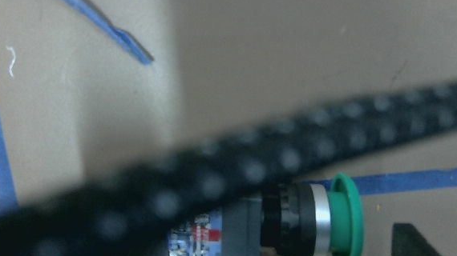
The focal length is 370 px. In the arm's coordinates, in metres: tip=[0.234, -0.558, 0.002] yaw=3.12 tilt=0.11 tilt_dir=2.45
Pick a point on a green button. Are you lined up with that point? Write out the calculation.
Green button: at (341, 223)
Spot straight below the gripper: (275, 233)
Gap right in the picture ≈ 0.022 m
Gap up in the picture ≈ 0.013 m
Picture right, in the arm's axes = (cos(yaw), sin(yaw)) = (cos(3.12), sin(3.12)) = (-1.000, 0.022)
Picture up, in the arm's axes = (-sin(yaw), cos(yaw)) = (-0.022, -1.000)
Move = gap right · picture right + gap up · picture up = 0.022 · (-1.000, 0.022) + 0.013 · (-0.022, -1.000) = (-0.022, -0.013) m
New position = tip + move = (0.234, -0.558) + (-0.022, -0.013) = (0.212, -0.571) m
Distance to move = √((-0.022)² + (-0.013)²) = 0.026 m
Lined up (within 0.02 m)? 0.026 ≥ 0.02, so no
